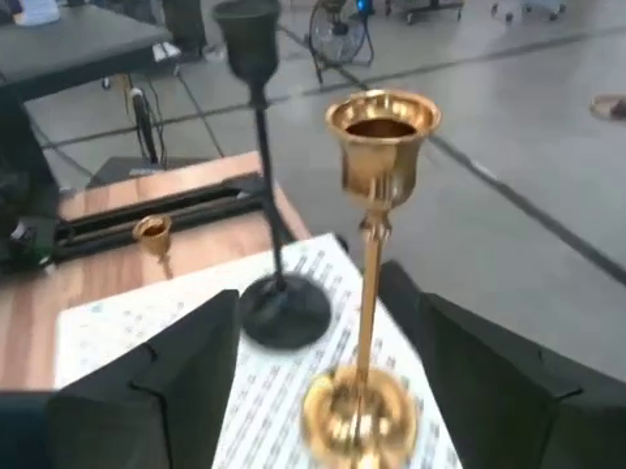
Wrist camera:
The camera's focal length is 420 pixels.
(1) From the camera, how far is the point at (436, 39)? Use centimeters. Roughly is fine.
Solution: about 367cm
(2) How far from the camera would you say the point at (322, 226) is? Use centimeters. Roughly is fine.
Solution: about 188cm
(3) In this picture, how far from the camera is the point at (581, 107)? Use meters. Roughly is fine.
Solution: about 2.65m
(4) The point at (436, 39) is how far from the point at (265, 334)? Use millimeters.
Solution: about 3941mm
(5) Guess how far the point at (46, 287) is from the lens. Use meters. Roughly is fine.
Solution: about 0.54m
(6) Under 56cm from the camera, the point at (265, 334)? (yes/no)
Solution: yes
